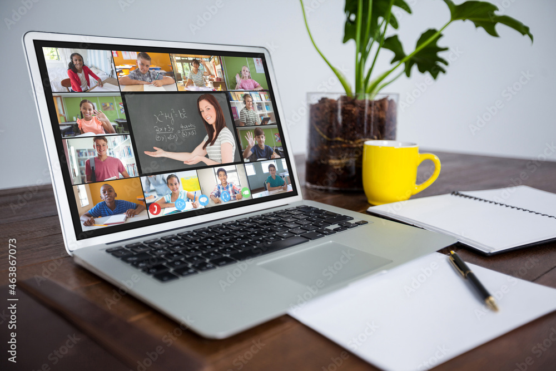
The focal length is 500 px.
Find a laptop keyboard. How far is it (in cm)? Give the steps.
Position in the image: (230, 241)
Endpoints: (108, 252), (366, 221)
Span in the image = √((366 - 108)² + (252 - 221)²) = 260 px
Real span ≈ 26.8 cm
Distance = focal length · real span / span in the image = 500 · 26.8 / 260 = 51.5 cm
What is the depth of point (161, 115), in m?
0.601
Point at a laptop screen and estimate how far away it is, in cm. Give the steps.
Position in the image: (161, 132)
Endpoints: (50, 116), (288, 152)
Span in the image = √((288 - 50)² + (152 - 116)²) = 241 px
Real span ≈ 28.8 cm
Distance = focal length · real span / span in the image = 500 · 28.8 / 241 = 59.8 cm
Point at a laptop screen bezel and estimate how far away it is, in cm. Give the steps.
Position in the image: (56, 162)
Endpoints: (38, 109), (298, 189)
Span in the image = √((298 - 38)² + (189 - 109)²) = 272 px
Real span ≈ 29.0 cm
Distance = focal length · real span / span in the image = 500 · 29.0 / 272 = 53.3 cm
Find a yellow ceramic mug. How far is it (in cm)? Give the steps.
Position in the image: (393, 171)
Endpoints: (363, 176), (440, 163)
Span in the image = √((440 - 363)² + (176 - 163)²) = 78 px
Real span ≈ 11.2 cm
Distance = focal length · real span / span in the image = 500 · 11.2 / 78 = 71.8 cm
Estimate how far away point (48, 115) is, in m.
0.525
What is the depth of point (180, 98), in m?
0.623
